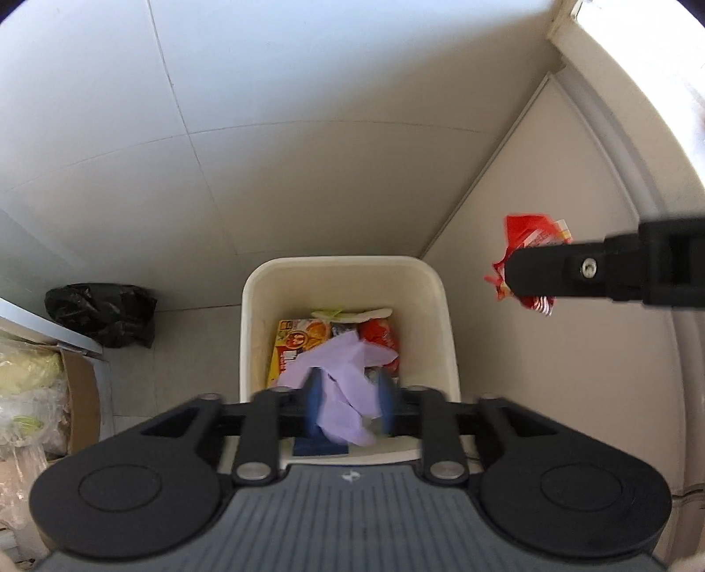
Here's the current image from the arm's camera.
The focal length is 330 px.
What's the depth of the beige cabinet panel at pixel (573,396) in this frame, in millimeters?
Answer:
249mm
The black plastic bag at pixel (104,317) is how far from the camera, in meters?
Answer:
0.538m
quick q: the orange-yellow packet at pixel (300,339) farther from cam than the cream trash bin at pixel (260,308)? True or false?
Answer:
true
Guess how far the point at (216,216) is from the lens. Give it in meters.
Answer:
0.412m
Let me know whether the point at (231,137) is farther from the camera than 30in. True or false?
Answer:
false
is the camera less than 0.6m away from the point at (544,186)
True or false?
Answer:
true
